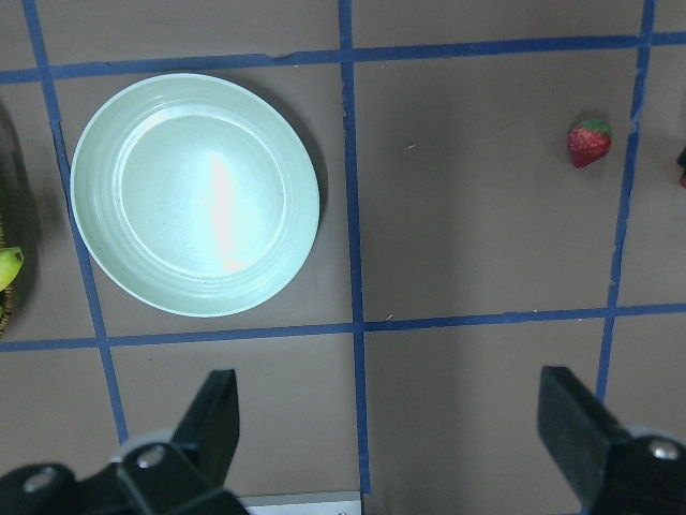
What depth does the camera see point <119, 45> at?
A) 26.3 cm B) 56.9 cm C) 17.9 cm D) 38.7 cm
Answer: D
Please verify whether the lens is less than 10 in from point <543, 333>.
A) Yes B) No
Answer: B
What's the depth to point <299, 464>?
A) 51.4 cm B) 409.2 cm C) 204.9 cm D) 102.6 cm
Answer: A
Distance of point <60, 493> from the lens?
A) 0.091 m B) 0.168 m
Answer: A
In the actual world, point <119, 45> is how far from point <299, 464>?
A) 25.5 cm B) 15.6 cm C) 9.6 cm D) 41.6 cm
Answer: D
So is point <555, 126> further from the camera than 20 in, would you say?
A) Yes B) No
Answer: B
